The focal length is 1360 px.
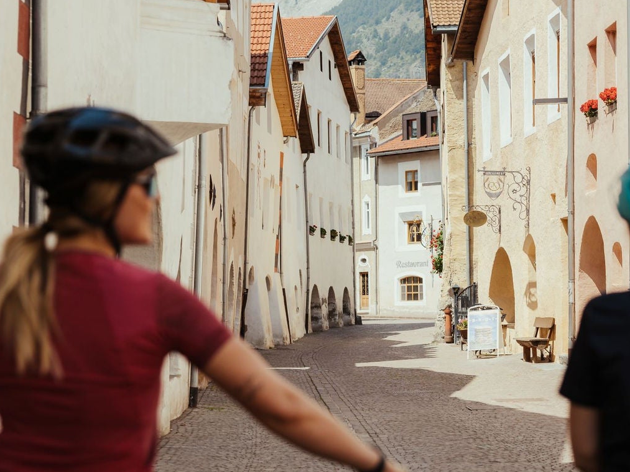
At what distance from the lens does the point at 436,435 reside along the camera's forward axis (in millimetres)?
14043

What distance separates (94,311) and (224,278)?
22.4 meters

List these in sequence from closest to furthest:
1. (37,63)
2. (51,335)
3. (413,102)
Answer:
(51,335)
(37,63)
(413,102)

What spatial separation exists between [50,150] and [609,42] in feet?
67.2

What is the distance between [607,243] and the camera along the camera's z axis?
71.0 ft

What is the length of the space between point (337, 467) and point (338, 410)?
15.6 ft

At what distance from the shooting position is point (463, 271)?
115 feet

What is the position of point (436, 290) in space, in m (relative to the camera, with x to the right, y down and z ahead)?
(5.65, 2.56, 63.27)

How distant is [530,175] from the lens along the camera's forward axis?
2771cm

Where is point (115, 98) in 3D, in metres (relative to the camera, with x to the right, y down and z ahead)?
(-1.75, -1.21, 12.04)

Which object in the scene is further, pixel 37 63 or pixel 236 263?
pixel 236 263

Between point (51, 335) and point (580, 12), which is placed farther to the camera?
point (580, 12)

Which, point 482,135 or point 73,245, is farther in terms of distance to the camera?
point 482,135

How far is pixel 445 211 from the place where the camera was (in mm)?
37755

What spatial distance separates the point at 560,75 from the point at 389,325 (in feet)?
90.4

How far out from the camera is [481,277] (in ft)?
109

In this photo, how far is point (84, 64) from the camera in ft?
35.1

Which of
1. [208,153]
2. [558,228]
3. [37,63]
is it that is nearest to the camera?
[37,63]

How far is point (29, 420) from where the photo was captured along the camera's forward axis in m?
2.35

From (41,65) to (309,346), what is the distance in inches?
1016

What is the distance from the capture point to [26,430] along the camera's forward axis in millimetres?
2355

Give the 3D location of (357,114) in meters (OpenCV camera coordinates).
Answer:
(2.10, -5.96, 66.62)

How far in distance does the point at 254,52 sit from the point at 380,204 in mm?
30213
